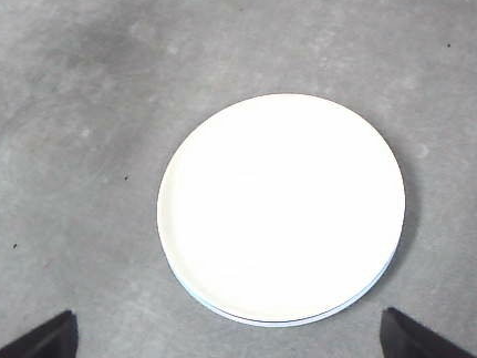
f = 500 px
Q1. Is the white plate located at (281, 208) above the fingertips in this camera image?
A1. yes

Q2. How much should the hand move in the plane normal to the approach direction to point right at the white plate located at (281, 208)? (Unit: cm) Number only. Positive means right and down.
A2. 4.6, 8.8

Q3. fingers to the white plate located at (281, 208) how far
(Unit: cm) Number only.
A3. 31.6

